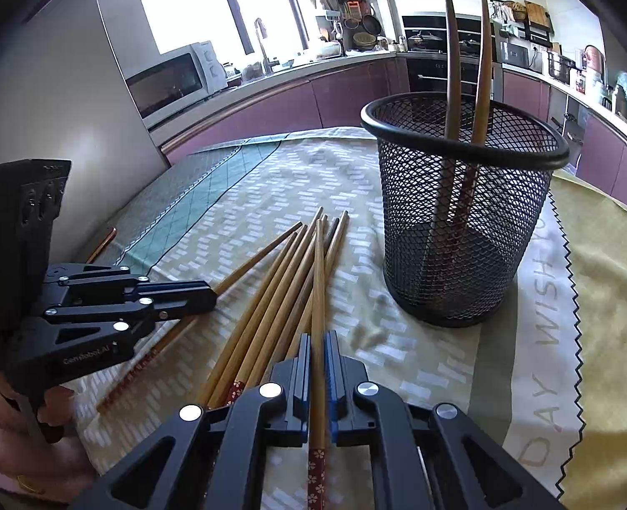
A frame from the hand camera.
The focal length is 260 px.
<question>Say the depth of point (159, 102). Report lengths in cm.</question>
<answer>The depth is 63.4 centimeters.</answer>
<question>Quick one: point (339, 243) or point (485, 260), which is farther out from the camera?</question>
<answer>Point (339, 243) lies farther out.</answer>
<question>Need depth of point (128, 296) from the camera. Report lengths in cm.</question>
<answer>Somewhere near 13.2 centimeters.</answer>
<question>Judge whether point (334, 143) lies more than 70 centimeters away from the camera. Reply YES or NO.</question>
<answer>NO</answer>
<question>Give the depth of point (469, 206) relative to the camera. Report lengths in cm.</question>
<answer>About 7.3 centimeters.</answer>
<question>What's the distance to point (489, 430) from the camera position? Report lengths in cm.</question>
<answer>It's roughly 6.9 centimeters from the lens.</answer>
